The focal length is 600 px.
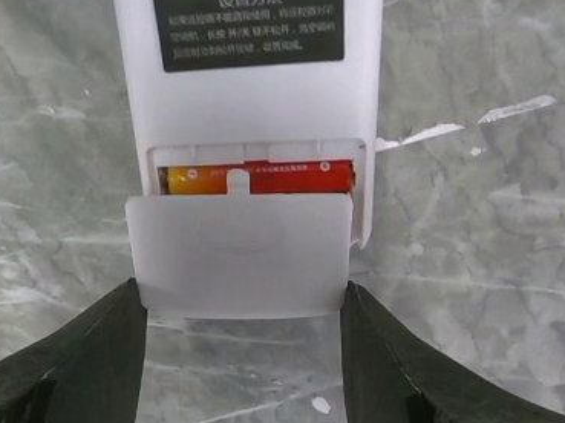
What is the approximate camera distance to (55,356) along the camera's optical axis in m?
0.095

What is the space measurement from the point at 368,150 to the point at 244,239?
3.4 centimetres

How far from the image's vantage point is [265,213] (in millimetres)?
130

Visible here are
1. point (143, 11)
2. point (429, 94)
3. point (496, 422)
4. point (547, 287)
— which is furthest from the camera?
point (547, 287)

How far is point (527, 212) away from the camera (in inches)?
6.43

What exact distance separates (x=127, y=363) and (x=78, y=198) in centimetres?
5.2

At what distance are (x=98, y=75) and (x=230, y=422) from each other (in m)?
0.121

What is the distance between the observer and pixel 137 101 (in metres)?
0.128

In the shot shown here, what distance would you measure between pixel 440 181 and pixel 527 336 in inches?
2.49

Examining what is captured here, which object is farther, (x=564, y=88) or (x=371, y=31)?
(x=564, y=88)

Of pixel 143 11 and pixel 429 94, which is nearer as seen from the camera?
pixel 143 11

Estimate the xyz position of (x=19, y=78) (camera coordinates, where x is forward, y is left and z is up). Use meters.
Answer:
(0.141, 0.063, 0.031)

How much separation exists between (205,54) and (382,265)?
0.080 m

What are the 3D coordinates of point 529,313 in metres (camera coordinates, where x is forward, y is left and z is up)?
(0.181, -0.073, -0.030)

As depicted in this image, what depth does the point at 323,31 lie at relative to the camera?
4.75 inches

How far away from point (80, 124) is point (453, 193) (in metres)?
0.097

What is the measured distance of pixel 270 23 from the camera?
119 millimetres

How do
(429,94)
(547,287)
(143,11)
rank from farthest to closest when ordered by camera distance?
(547,287), (429,94), (143,11)

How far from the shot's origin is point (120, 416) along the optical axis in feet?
0.393

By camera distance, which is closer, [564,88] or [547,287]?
[564,88]

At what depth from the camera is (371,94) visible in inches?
5.07

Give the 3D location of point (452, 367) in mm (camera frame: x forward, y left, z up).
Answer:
(94, -26, -24)

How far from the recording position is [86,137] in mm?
149
